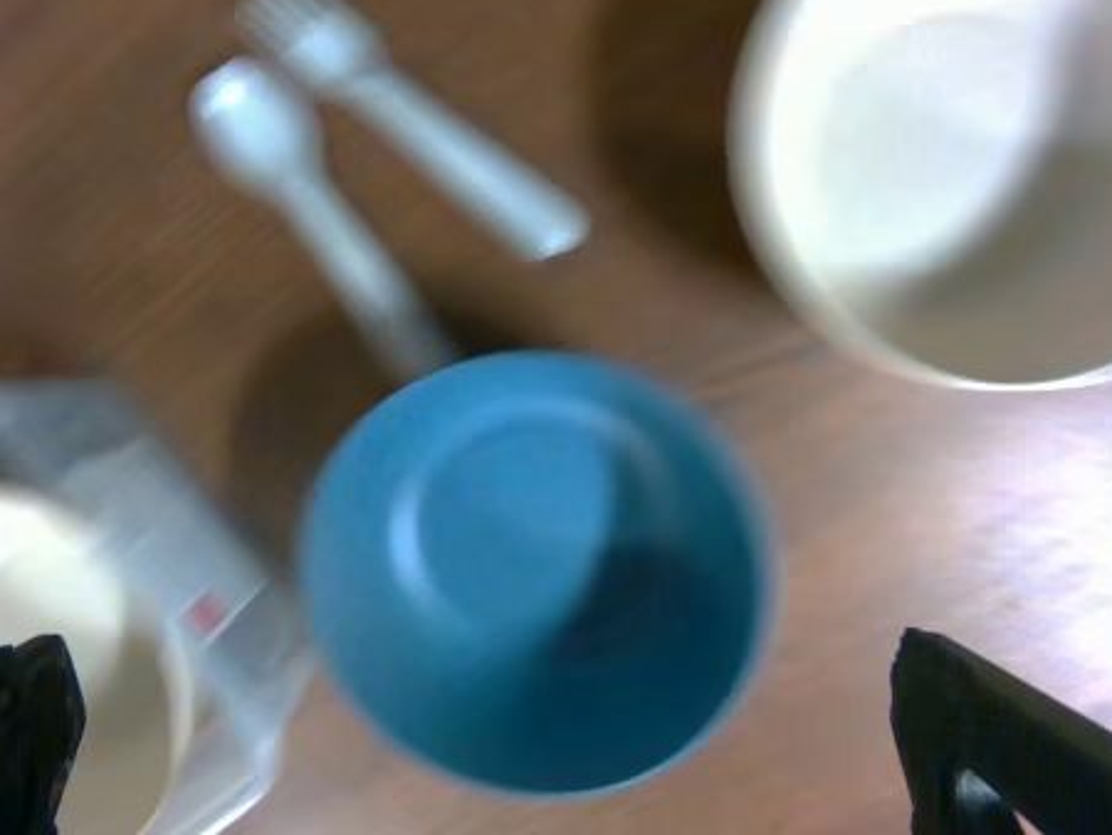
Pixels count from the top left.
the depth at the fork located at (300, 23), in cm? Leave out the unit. 32
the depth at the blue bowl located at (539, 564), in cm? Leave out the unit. 35
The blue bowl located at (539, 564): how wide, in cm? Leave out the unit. 17
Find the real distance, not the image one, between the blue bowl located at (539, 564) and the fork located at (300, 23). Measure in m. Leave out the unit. 0.25
